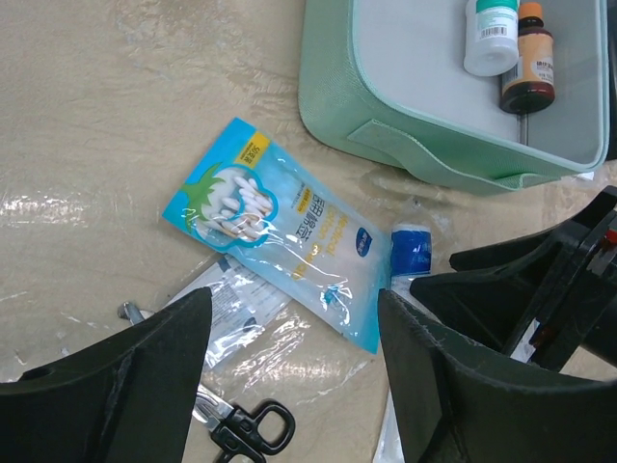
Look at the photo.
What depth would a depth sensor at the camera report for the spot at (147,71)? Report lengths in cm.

24.9 centimeters.

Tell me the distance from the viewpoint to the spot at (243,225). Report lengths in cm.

24.4 centimeters.

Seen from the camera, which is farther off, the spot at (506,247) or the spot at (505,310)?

The spot at (506,247).

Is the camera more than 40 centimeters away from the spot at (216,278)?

No.

